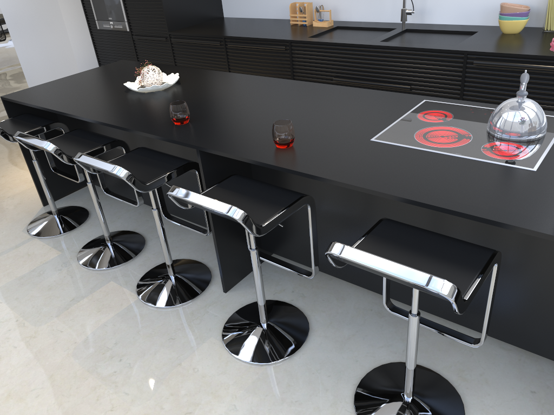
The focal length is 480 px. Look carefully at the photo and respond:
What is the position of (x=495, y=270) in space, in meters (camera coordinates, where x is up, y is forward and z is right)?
(-0.20, 1.54, 0.70)

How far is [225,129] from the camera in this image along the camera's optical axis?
2287 mm

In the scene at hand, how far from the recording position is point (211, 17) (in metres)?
5.19

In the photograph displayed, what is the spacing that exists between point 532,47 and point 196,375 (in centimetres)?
281

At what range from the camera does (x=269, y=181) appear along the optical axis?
8.02ft

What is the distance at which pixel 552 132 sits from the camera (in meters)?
1.93

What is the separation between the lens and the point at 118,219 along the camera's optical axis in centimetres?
337

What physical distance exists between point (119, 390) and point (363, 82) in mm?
2744

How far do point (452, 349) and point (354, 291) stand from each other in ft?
1.85

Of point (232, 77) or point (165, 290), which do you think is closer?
point (165, 290)

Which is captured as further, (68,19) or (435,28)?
(68,19)

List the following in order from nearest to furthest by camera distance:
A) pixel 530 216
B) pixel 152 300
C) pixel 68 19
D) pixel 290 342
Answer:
pixel 530 216 → pixel 290 342 → pixel 152 300 → pixel 68 19

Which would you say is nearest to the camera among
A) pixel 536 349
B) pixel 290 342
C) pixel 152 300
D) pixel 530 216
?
pixel 530 216

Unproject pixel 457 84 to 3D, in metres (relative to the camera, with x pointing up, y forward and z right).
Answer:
(0.85, 3.28, 1.23)

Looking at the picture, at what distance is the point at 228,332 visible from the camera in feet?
7.51

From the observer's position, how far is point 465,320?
81.7 inches

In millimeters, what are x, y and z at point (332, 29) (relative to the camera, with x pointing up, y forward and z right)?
(1565, 4224, 488)

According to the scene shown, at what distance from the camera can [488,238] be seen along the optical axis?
1.83 m

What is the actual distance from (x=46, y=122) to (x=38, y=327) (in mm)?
1281

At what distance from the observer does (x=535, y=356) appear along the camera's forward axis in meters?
2.03

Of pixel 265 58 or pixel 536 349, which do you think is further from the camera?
pixel 265 58

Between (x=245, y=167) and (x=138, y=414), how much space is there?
4.02 feet

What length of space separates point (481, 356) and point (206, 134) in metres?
1.58
